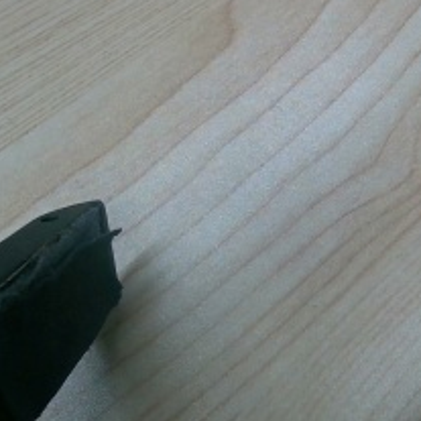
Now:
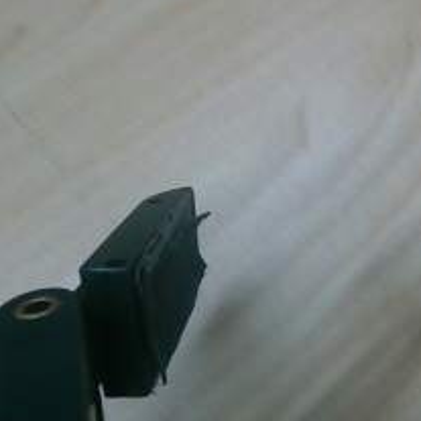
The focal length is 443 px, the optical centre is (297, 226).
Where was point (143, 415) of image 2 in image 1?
hidden
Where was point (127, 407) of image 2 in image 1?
hidden
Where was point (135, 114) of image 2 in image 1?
[43, 13]
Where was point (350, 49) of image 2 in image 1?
out of view
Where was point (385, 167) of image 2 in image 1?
[319, 61]
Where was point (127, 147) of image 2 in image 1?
[33, 46]
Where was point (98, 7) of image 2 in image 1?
out of view
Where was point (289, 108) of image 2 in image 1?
[216, 3]
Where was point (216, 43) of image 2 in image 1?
out of view
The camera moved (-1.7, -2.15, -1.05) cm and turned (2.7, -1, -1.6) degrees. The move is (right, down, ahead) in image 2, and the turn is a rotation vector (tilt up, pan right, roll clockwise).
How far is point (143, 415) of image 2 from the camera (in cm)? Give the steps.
In image 1: hidden, so can't triangulate
Estimated depth ≈ 10.5 cm
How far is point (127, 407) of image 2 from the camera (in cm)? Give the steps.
In image 1: hidden, so can't triangulate
Estimated depth ≈ 10.5 cm
